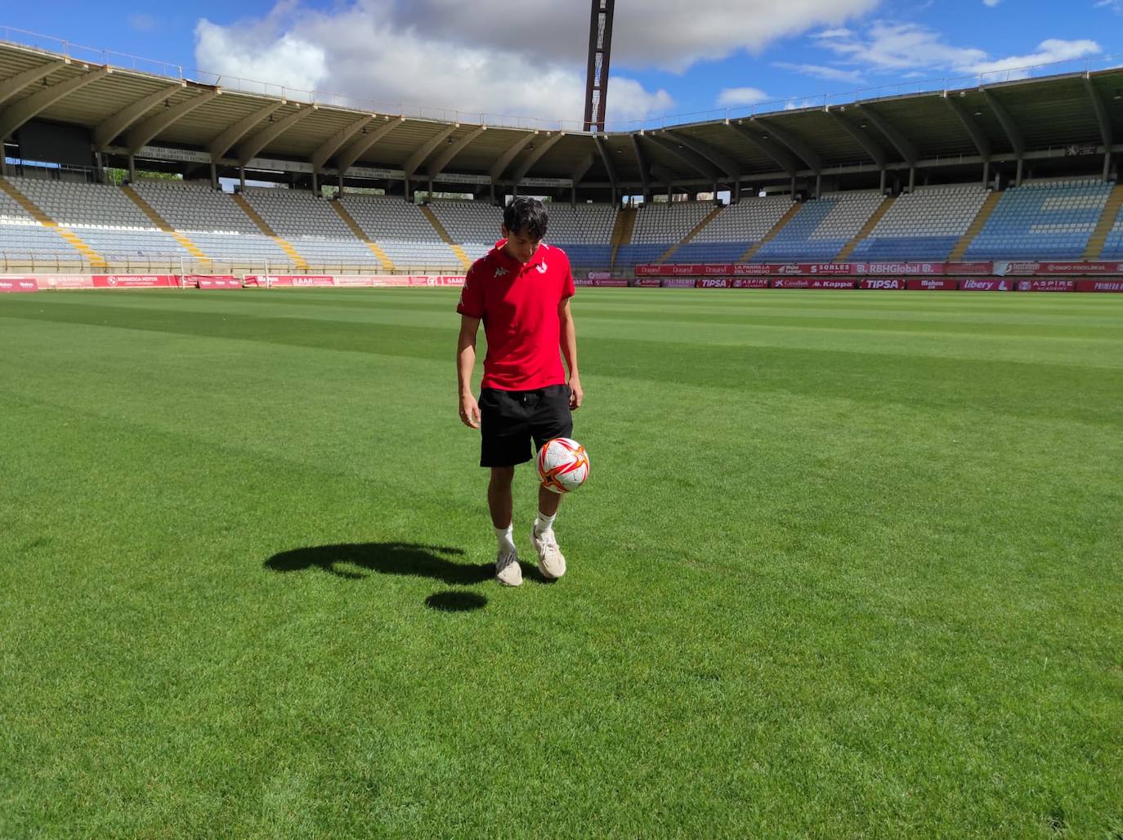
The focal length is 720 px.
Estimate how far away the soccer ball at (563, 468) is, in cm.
380.7
